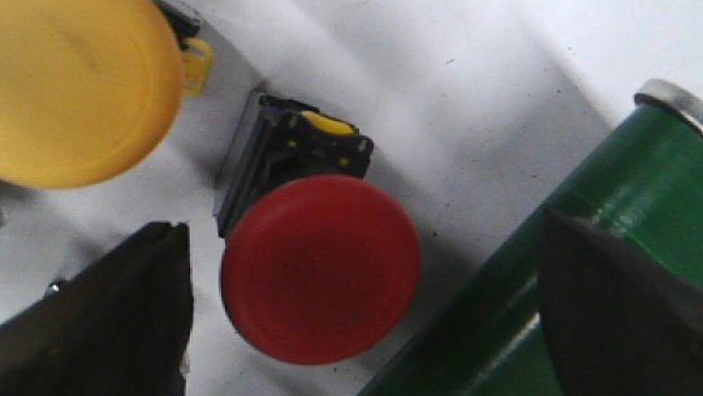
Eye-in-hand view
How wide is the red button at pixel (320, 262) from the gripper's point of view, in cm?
About 4 centimetres.

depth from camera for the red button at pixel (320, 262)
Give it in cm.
About 12 centimetres.

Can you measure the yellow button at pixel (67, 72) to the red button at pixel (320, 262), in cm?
About 5 centimetres.

